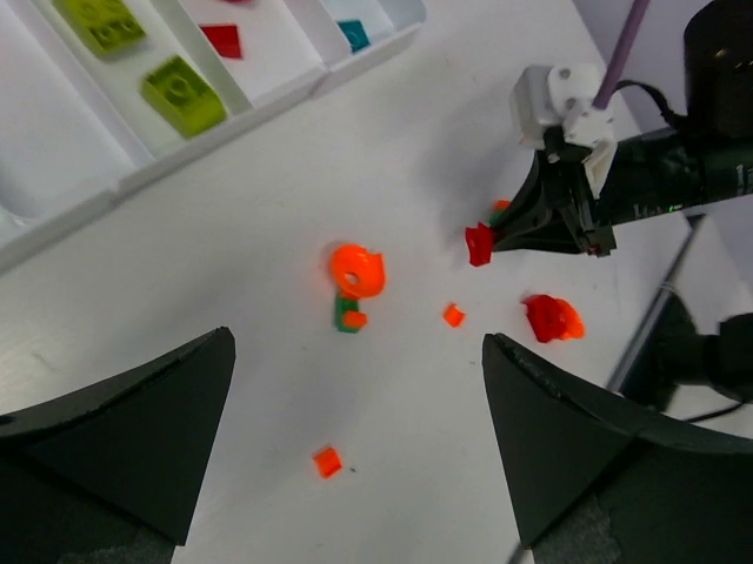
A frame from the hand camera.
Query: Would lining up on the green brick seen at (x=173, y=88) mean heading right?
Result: No.
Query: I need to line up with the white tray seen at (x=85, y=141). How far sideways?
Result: 0.178 meters to the left.
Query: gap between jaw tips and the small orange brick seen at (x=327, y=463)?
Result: 0.222 meters.
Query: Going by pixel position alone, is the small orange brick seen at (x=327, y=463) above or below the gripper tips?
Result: Below.
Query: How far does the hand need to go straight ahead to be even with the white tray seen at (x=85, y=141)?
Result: 0.168 meters.
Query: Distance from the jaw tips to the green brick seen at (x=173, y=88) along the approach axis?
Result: 0.211 meters.
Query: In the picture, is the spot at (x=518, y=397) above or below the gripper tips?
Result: Below.
